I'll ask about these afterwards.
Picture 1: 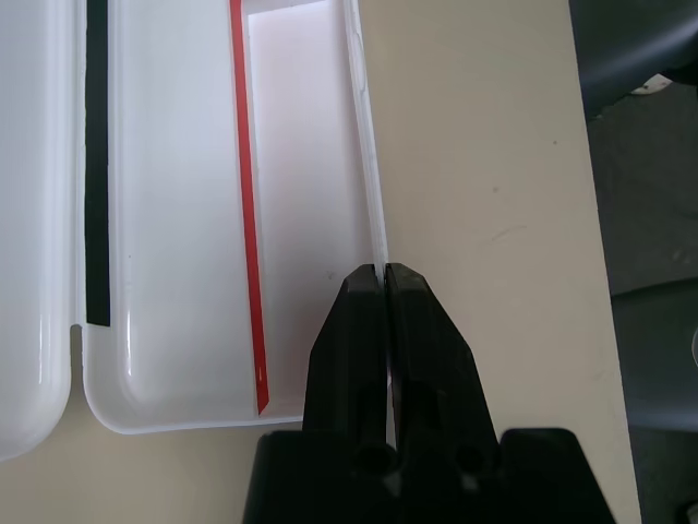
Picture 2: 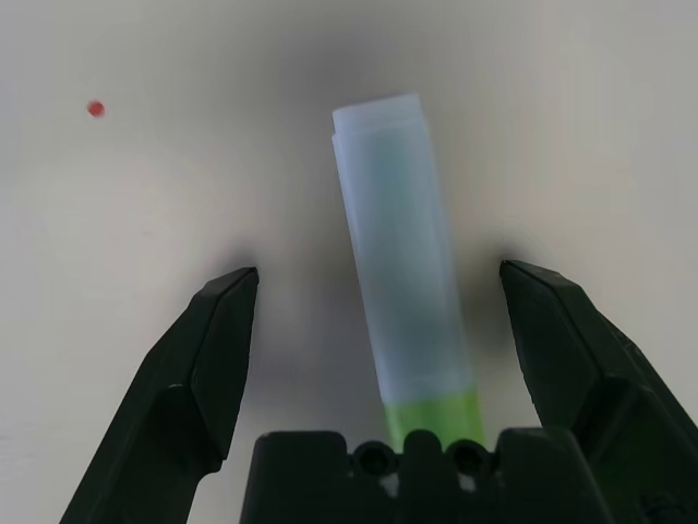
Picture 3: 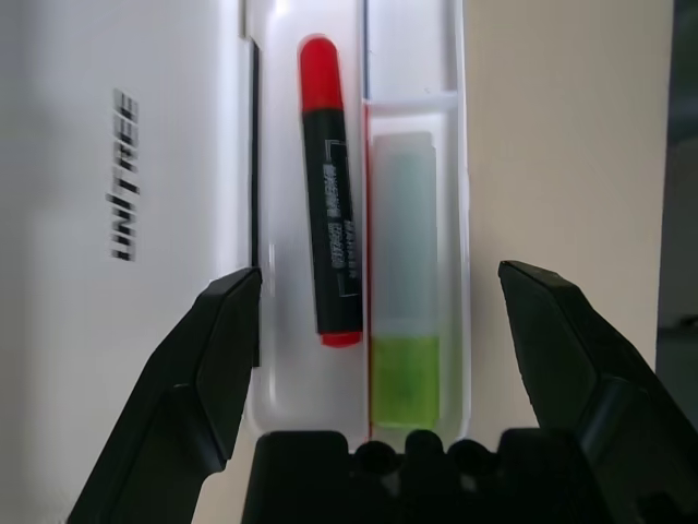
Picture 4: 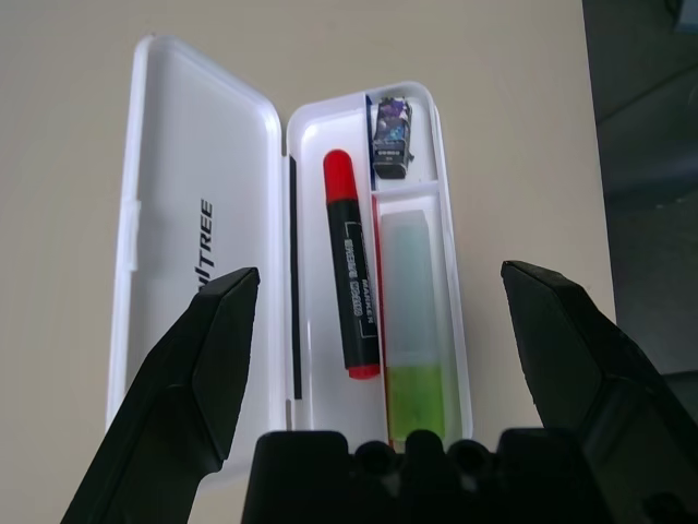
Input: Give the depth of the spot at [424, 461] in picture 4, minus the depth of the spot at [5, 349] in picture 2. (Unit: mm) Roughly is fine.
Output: -61 mm
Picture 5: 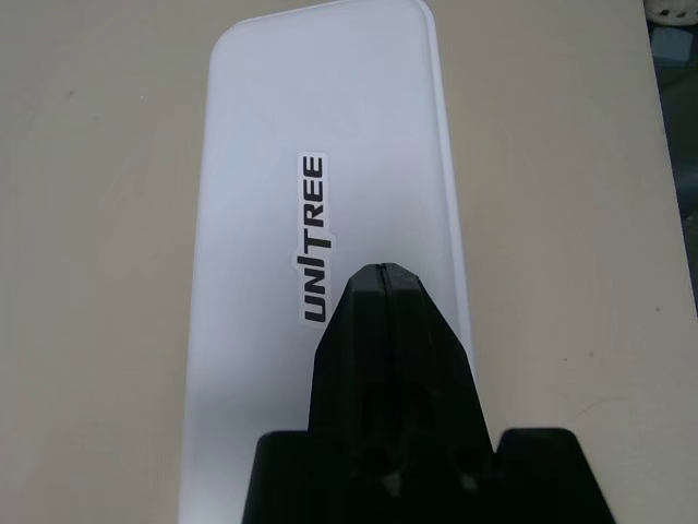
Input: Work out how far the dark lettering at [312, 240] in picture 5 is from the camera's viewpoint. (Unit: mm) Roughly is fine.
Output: 129 mm
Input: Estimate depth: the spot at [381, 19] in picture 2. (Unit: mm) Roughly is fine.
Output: 111 mm
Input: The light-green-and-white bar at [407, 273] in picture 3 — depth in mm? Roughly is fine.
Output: 162 mm
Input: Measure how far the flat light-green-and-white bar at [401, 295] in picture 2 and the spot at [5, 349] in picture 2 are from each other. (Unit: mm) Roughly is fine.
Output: 114 mm
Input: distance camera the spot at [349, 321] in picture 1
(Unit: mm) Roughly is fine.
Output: 90 mm
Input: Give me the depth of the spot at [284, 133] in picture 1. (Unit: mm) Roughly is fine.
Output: 143 mm
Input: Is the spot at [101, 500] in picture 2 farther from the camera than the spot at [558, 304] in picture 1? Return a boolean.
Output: false
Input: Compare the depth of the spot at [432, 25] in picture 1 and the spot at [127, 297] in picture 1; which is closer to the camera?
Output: the spot at [127, 297] in picture 1
